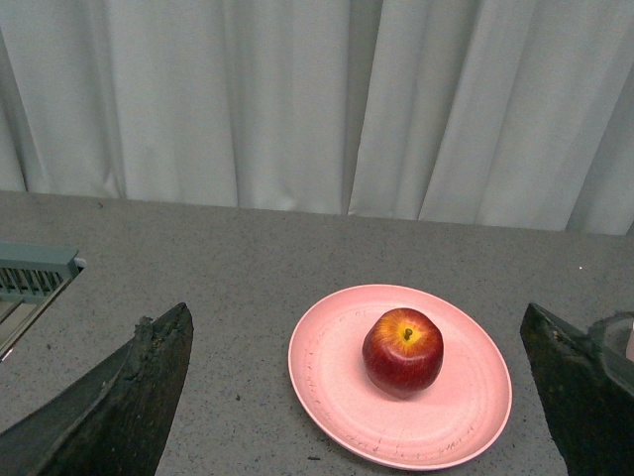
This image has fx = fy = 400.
Operator: Quick one: is the apple at <404, 352> leftward of the tool tip? Return a boolean.
Robot: False
Operator: How far away from the viewer does the apple at <404, 352> sit? Roughly is fine.
Robot: 367 mm
Operator: In the end effector frame, what up/down move lines me up with the apple at <404, 352>? Roughly is fine.
Robot: 204 mm down
